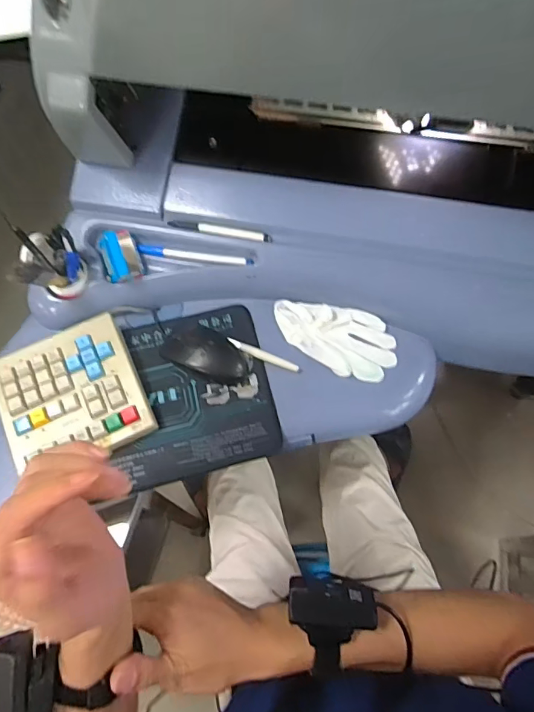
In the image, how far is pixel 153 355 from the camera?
584 millimetres

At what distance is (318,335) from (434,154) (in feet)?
0.956

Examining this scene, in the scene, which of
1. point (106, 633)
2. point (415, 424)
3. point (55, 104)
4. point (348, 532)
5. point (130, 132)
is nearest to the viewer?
point (106, 633)

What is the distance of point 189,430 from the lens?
535mm

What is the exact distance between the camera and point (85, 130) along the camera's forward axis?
49.4cm

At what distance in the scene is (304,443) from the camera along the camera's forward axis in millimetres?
548

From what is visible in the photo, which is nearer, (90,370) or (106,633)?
(106,633)

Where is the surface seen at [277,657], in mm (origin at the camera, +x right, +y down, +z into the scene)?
(8, 240, 363)

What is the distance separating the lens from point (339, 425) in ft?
1.844

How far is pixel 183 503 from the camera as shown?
121.0 cm

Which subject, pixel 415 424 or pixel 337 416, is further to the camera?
pixel 415 424

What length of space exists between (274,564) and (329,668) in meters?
0.289

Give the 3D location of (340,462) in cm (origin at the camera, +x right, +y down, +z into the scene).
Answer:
(12.2, 17.5, 75.4)

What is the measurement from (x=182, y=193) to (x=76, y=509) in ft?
1.371

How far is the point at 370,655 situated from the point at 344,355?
12.23 inches

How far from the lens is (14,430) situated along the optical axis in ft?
1.696

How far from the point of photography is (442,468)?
1.295 m

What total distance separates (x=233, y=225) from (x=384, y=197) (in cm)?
22.0

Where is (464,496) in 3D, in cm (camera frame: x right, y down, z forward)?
(54.7, 38.8, 126.2)

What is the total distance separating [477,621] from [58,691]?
322mm

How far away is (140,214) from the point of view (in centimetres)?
57.8

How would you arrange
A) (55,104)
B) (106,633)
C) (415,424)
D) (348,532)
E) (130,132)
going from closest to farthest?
(106,633) < (55,104) < (130,132) < (348,532) < (415,424)
